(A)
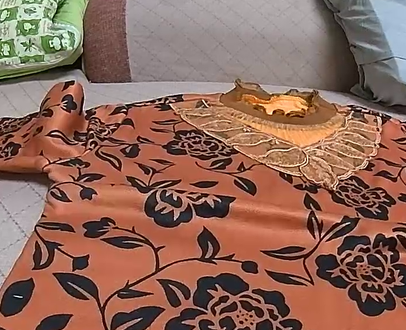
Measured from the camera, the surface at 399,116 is 21.2 in away.
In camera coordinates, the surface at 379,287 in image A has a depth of 7.8 in.
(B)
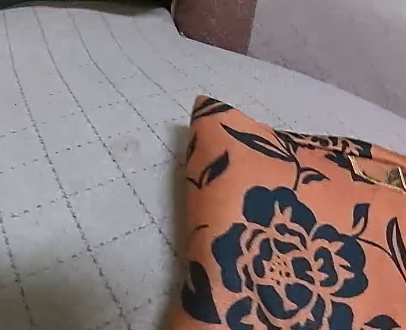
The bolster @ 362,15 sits 15.4 in from the camera.
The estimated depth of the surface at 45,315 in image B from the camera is 4.8 in.
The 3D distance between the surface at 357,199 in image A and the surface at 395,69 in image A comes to 12.8 in.
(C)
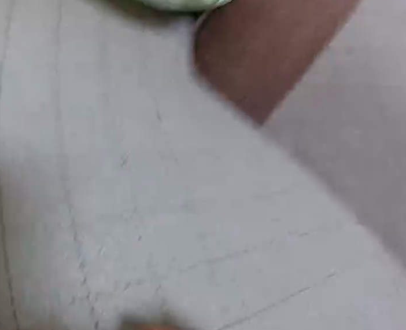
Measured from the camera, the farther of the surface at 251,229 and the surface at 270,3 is the surface at 270,3.
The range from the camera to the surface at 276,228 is 10.6 in.
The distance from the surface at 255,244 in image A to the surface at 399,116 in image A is 17.8 in.
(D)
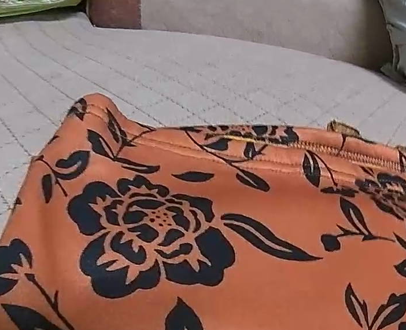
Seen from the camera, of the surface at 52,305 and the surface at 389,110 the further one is the surface at 389,110.
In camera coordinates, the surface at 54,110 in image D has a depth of 11.6 in.
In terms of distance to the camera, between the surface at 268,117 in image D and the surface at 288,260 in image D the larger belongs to the surface at 268,117 in image D.
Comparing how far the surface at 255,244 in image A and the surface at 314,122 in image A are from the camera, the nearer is the surface at 255,244 in image A.
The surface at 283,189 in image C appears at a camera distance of 12.0 in.
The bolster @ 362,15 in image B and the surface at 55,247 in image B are 16.9 in apart.
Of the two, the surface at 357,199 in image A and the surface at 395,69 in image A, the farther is the surface at 395,69 in image A.
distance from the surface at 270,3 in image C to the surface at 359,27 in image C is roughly 3.4 in
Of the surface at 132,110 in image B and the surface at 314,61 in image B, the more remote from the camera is the surface at 314,61 in image B.
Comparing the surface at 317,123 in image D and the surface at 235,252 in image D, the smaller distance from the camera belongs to the surface at 235,252 in image D.
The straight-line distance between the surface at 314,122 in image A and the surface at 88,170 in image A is 11.2 in.
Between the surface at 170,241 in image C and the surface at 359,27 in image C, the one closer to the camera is the surface at 170,241 in image C.
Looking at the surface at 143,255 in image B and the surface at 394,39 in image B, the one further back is the surface at 394,39 in image B.
